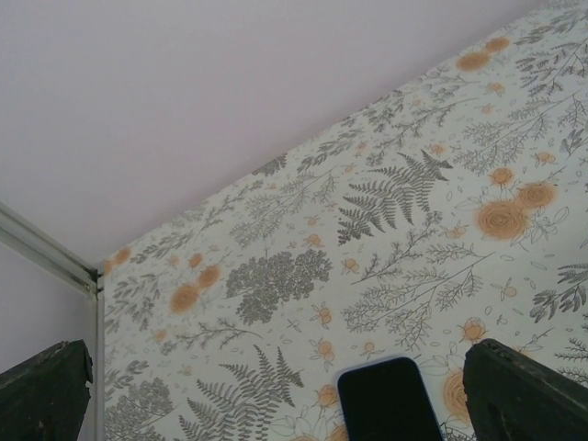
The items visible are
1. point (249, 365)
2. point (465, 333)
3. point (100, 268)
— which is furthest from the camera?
point (100, 268)

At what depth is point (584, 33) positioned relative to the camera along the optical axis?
1.659 feet

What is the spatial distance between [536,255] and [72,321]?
56.8 cm

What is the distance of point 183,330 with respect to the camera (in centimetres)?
46.0

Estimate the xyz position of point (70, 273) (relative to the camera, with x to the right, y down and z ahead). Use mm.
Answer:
(-338, 80, 576)

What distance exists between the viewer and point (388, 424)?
1.068 feet

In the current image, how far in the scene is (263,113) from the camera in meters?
0.545

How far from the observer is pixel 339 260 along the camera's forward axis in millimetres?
439

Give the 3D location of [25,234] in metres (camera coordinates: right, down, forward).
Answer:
(-0.368, 0.020, 0.517)

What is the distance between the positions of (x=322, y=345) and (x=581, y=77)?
418 millimetres

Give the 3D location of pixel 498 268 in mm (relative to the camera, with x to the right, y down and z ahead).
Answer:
(185, 44, 372)

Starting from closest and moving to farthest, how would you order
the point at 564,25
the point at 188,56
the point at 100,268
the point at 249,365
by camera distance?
the point at 249,365, the point at 188,56, the point at 564,25, the point at 100,268

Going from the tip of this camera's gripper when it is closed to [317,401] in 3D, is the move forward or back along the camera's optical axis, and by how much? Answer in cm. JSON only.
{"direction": "forward", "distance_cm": 26.3}

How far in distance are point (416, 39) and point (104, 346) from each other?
581 millimetres

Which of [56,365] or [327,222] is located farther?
[327,222]

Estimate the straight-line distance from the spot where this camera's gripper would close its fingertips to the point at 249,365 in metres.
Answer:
0.331

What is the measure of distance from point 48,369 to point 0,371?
0.436 metres

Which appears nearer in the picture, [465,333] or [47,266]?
[465,333]

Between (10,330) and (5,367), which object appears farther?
(10,330)

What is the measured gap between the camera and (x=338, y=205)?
1.597 ft

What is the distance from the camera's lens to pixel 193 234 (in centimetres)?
55.3

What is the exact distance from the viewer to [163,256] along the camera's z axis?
547mm

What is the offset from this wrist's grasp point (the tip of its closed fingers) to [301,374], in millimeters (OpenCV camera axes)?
(11, 112, 283)

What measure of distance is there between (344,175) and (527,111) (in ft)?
0.711

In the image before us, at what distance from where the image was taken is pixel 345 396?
35.0 cm

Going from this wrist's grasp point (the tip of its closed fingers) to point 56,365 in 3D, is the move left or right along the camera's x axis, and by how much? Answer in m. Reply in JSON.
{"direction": "left", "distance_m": 0.045}

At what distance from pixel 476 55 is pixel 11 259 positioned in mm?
680
